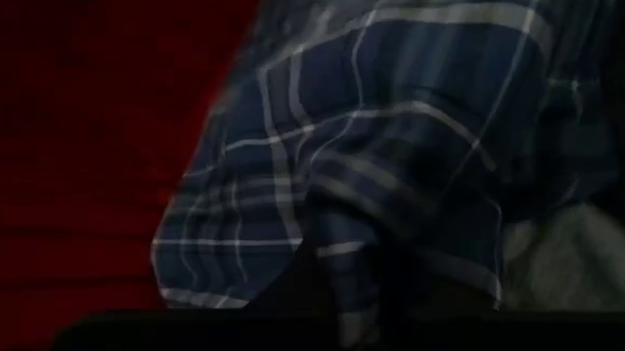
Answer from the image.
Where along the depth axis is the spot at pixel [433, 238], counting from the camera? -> Roughly 8.9 centimeters.
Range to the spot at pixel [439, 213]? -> The camera is 9.2 centimeters from the spot at pixel [439, 213].
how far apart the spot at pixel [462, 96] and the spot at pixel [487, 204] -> About 3.2 centimeters, straight-line.
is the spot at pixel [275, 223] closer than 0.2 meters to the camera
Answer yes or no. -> Yes.
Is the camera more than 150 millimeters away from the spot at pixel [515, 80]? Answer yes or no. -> No.
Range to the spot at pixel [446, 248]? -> 9.0 centimeters from the camera.
